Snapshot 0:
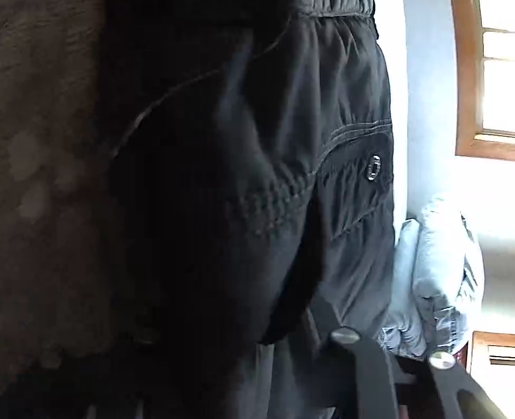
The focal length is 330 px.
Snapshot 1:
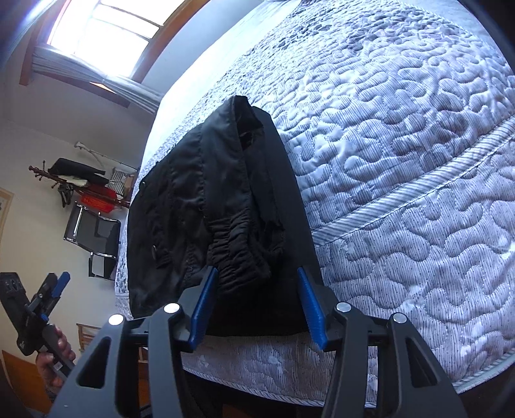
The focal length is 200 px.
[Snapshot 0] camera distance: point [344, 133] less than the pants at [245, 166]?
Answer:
No.
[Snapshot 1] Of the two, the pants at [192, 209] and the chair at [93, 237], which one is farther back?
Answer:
That's the chair.
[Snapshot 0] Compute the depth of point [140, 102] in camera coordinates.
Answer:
It's 82 mm away.
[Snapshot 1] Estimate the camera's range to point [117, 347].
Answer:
Approximately 46 mm.
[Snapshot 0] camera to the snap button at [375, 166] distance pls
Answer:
The snap button at [375, 166] sits about 188 mm away.
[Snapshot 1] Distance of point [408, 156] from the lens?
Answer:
That's 121 mm.
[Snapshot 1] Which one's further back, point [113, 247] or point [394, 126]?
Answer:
Point [113, 247], it's more distant.
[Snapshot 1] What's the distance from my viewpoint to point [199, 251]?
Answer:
About 146 mm.
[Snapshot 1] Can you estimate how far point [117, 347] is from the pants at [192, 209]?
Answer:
They're about 113 mm apart.
